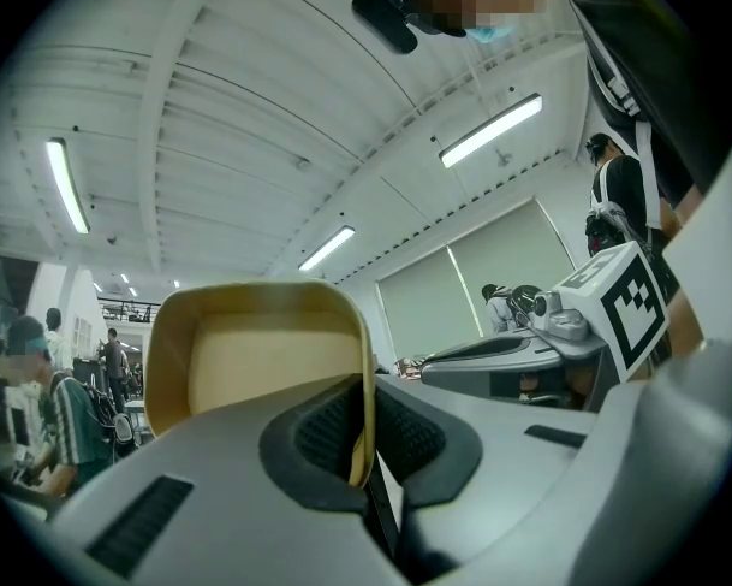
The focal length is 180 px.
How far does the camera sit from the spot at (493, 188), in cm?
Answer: Roughly 257cm
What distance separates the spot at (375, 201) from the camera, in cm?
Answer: Roughly 240cm
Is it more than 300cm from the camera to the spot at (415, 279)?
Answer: Yes
